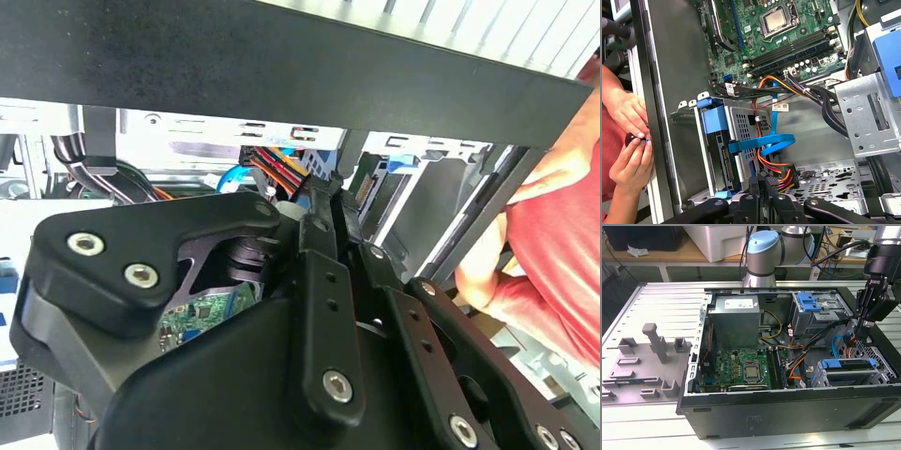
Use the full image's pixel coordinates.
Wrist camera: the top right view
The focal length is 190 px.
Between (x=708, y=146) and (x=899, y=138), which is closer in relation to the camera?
(x=899, y=138)

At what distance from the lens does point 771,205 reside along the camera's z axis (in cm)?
10.5

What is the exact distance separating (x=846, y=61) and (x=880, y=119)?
16.6cm

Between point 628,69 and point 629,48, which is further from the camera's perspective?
point 628,69

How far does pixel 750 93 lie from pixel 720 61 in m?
0.143

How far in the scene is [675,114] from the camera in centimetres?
24.7

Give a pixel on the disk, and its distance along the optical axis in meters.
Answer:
[725, 163], 0.212 meters

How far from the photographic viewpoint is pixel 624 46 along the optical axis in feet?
1.826

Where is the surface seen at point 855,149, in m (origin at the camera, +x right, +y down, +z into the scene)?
(0.083, 0.027, 0.147)

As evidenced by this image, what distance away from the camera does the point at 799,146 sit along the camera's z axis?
327 millimetres

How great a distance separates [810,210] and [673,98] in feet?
0.749

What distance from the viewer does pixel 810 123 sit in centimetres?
32.0

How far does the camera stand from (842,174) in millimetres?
257

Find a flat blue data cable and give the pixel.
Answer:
(765, 142)

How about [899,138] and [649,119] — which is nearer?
[899,138]

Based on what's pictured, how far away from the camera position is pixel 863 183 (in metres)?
0.137

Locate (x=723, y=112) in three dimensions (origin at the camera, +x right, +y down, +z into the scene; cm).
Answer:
(-3.2, -0.3, 22.0)

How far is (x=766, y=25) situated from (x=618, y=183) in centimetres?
49.3

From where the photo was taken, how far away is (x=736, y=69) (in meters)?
0.365
